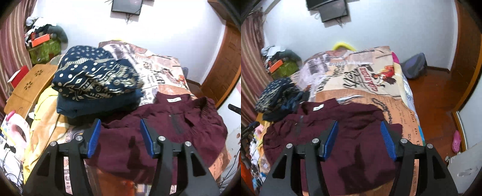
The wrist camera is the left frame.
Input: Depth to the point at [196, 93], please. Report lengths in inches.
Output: 58.0 in.
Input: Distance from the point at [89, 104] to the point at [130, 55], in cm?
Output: 52.8 cm.
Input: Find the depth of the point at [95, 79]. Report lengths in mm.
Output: 171 mm.
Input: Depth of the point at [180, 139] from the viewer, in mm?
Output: 209 mm.
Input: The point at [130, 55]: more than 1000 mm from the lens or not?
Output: Nope.
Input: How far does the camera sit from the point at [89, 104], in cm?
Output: 21.0 cm.
